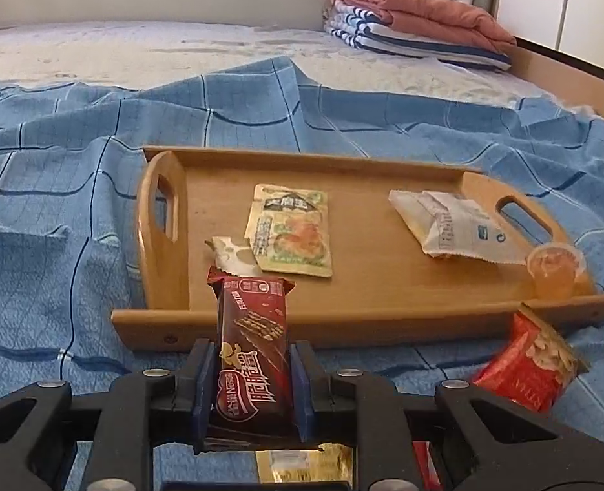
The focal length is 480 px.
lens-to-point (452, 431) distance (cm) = 8
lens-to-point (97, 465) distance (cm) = 6
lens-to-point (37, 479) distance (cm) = 6
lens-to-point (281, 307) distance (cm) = 17
